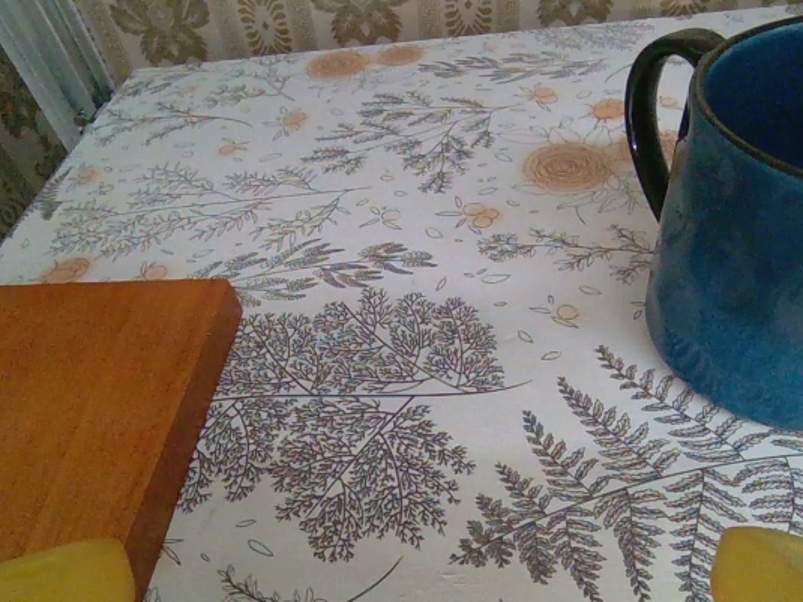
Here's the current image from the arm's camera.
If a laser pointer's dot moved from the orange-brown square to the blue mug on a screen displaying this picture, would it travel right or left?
right
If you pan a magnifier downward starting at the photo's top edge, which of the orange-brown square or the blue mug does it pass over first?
the blue mug
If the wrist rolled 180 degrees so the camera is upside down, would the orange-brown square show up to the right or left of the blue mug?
right
